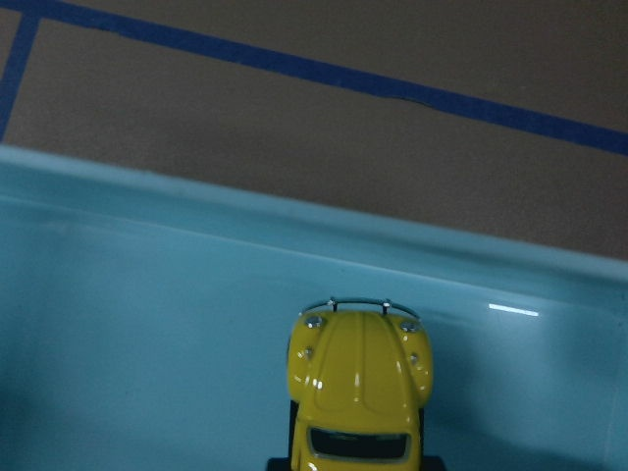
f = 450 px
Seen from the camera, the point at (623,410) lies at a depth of 7.5 in.
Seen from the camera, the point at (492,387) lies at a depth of 7.6 in.
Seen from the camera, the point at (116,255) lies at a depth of 8.0 in.
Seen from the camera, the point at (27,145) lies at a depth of 8.2 in.
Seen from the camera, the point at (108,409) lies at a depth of 7.9 in.
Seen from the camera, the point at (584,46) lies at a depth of 7.9 in.
